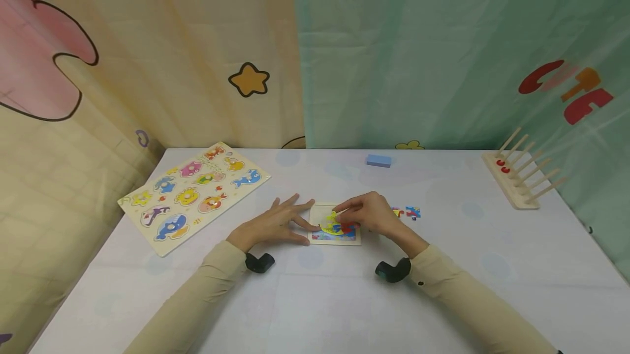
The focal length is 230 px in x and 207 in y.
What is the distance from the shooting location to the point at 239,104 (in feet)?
1.844

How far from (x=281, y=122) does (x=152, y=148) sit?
424 millimetres

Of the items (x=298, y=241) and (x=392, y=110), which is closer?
(x=298, y=241)

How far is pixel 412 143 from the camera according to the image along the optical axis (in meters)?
0.649

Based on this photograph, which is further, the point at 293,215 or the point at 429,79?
the point at 429,79

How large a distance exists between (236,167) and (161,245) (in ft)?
0.834

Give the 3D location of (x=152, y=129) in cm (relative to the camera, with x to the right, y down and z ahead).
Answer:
(-44.4, -14.3, 61.9)

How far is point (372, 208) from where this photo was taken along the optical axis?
0.404 meters

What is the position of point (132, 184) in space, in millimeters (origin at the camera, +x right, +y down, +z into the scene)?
(-484, 20, 601)

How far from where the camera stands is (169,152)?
0.646 meters

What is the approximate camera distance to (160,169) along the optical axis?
1.988ft

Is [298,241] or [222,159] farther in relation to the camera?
[222,159]

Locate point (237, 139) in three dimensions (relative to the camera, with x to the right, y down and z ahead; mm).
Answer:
(-231, -121, 664)

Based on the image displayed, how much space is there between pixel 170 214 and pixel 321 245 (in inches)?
13.81

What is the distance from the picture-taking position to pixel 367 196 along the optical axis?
43.0 centimetres

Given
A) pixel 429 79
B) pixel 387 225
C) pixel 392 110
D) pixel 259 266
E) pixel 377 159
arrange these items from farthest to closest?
pixel 377 159, pixel 392 110, pixel 429 79, pixel 259 266, pixel 387 225

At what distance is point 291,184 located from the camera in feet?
1.873

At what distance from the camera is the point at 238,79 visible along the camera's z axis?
487 mm

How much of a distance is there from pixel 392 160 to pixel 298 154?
257mm

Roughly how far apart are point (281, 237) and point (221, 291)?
131 mm

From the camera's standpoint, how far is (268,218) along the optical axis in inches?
16.94

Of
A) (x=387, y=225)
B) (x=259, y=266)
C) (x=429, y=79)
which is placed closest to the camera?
(x=387, y=225)

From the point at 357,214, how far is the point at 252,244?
7.73 inches
